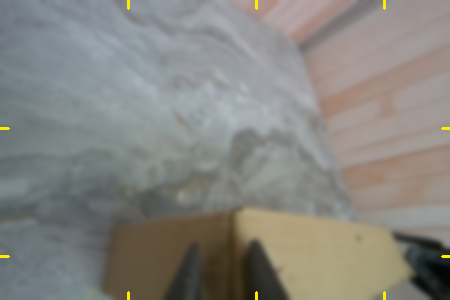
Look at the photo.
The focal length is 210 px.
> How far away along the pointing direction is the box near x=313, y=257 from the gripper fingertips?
approximately 22 mm
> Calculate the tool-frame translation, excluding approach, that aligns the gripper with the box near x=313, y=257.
56 mm to the right; 35 mm down
